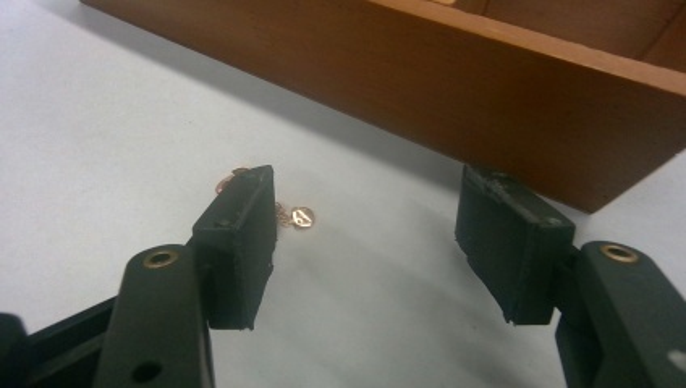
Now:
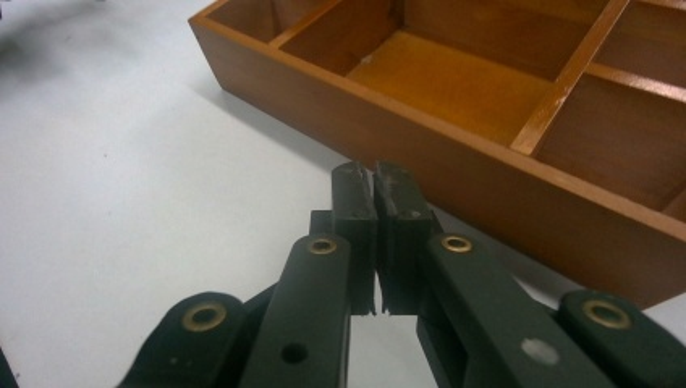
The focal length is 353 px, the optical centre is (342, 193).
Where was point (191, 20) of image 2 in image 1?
out of view
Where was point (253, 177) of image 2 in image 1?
[119, 104]
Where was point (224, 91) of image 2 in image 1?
[82, 5]
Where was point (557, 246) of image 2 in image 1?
[497, 139]
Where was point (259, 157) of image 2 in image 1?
[129, 80]
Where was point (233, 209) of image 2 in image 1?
[92, 146]
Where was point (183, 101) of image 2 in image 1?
[26, 19]
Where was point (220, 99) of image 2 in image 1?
[78, 14]
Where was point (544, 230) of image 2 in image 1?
[480, 118]
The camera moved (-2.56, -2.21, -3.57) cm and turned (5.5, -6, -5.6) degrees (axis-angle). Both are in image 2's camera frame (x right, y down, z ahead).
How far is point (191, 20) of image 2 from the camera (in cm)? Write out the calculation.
In image 1: out of view, so can't triangulate
Depth by eye ~ 20.1 cm
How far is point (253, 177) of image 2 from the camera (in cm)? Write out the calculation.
In image 1: (119, 104)
Lens distortion: small
Corrected for the turn = (119, 104) rotated by (-5.5, 6, 5.6) degrees = (179, 125)
Parallax in x = 179 - 253 = -74 px
Pixels from centre = 179 - 342 = -163 px
Depth = (focal length * move right - pixels from centre * move ahead) / parallax = (353 * (-2.56) - (-163) * (-3.57)) / (-74) = (-903.68 - 581.91) / (-74) = -1485.59 / (-74) = 20.1 cm
